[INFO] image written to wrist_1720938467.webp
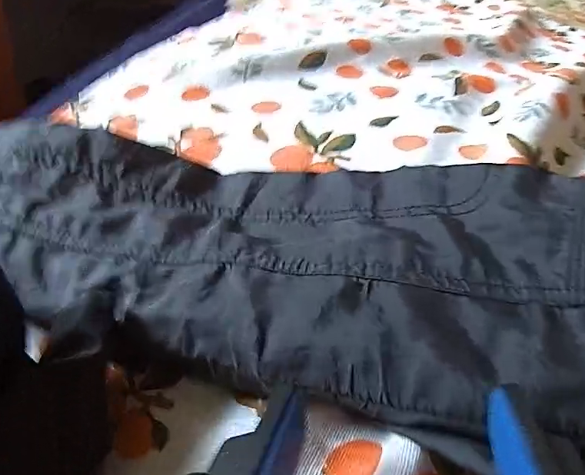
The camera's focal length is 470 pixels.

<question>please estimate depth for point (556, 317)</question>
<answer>133 mm</answer>
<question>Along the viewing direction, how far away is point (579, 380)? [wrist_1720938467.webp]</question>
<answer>113 mm</answer>
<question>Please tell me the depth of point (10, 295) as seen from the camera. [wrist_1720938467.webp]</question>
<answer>117 mm</answer>
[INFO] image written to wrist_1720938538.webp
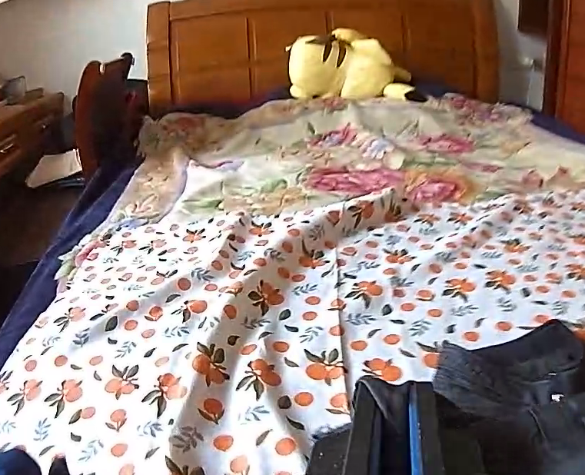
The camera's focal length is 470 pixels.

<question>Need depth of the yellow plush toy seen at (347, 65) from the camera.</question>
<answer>1568 mm</answer>
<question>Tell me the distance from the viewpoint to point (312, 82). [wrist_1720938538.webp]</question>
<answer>1582 mm</answer>
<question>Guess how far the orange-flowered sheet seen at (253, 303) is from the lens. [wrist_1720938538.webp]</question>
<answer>610 mm</answer>
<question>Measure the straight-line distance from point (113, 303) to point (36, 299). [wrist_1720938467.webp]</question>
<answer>46 mm</answer>
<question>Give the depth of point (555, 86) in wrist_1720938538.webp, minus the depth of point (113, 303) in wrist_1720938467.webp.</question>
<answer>1329 mm</answer>
